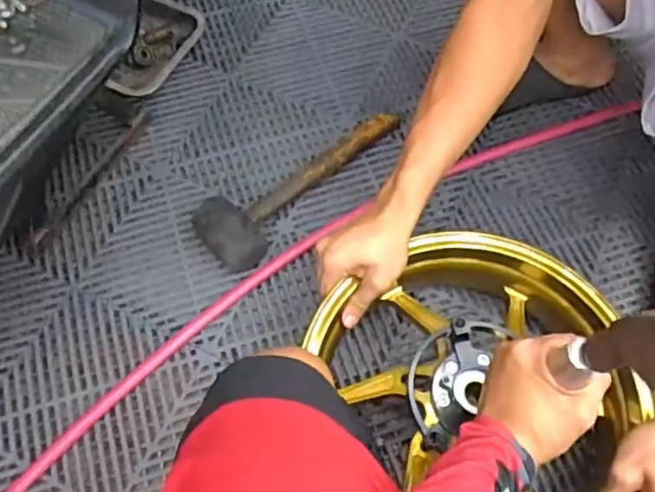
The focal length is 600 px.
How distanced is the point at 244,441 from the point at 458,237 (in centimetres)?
34.1

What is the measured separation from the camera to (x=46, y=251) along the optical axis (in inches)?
29.88

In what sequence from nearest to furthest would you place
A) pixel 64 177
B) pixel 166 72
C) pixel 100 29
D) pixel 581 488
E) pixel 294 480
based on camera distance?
1. pixel 294 480
2. pixel 100 29
3. pixel 581 488
4. pixel 64 177
5. pixel 166 72

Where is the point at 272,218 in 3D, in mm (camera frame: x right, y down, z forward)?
(-73, -36, 799)

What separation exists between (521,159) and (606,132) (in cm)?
14.4

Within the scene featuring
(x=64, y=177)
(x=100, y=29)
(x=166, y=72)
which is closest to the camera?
(x=100, y=29)

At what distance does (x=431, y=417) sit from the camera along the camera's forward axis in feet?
1.962

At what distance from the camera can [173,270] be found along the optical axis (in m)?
0.759

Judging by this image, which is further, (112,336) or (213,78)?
(213,78)

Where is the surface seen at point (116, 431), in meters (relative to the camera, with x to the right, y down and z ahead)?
(-0.237, 0.209, 0.672)

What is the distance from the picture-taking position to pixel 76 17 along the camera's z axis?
50.5cm

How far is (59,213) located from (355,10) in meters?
0.556

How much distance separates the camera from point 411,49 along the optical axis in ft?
3.079

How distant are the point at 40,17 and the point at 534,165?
65.6 centimetres

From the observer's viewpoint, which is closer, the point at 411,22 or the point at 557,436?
the point at 557,436

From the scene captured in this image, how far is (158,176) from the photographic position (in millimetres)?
814

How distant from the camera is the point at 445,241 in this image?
65.9 centimetres

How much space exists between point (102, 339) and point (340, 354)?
0.286 metres

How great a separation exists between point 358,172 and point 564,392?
1.520 feet

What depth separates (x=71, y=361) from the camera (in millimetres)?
705

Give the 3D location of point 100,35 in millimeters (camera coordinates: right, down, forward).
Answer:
(-189, -176, 498)

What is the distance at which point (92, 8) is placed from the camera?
0.513 m
